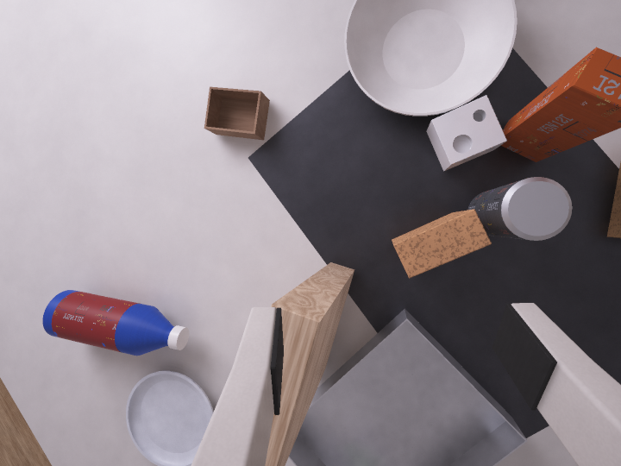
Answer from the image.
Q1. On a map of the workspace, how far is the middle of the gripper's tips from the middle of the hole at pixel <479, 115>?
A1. 177 millimetres

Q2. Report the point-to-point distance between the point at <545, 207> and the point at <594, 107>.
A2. 78 millimetres

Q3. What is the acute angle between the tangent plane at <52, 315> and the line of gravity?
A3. 77 deg

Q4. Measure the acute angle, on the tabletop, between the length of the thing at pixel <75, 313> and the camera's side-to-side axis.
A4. 7 deg

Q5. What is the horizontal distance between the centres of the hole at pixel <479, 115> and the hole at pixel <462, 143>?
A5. 33 millimetres

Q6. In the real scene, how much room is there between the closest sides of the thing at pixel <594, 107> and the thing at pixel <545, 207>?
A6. 48 millimetres

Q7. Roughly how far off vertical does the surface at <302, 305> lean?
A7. 0 deg

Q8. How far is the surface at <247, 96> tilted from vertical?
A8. 2 deg

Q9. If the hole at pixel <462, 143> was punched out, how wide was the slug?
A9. 20 millimetres

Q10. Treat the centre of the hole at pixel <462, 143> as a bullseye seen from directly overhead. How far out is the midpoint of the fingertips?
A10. 144 millimetres

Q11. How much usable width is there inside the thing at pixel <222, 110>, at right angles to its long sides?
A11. 48 millimetres

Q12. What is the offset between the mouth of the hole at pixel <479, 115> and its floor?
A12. 13 millimetres

